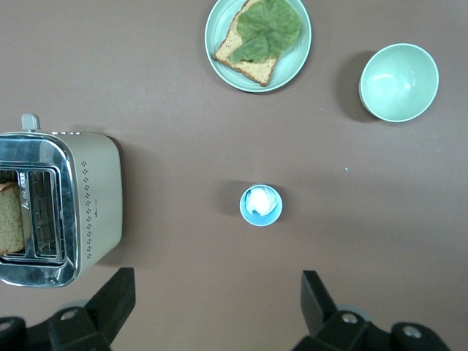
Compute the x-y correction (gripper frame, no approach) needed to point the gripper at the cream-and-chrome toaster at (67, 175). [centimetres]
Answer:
Roughly 24.9 cm left and 4.4 cm up.
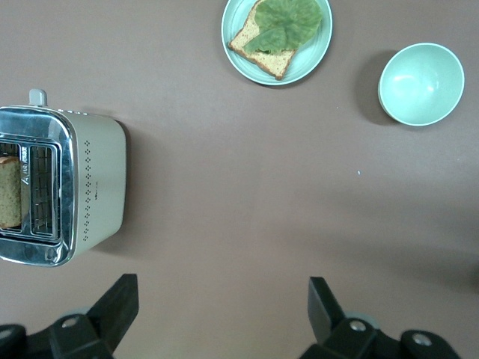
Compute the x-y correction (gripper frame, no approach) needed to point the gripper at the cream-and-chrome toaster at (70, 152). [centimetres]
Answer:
Roughly 24.8 cm left and 8.3 cm up.
